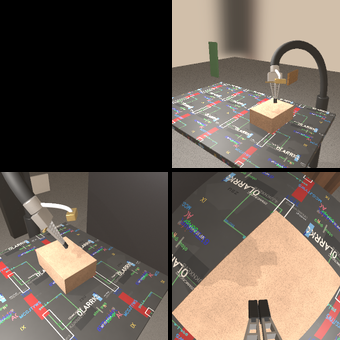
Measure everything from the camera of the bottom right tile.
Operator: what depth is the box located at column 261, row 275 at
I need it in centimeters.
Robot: About 14.9 cm.
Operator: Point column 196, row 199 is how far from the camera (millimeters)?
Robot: About 256 mm.
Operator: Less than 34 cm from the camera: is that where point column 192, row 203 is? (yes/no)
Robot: Yes.
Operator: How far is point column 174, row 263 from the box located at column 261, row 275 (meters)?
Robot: About 0.198 m.
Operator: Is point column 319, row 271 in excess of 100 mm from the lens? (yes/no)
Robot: Yes.
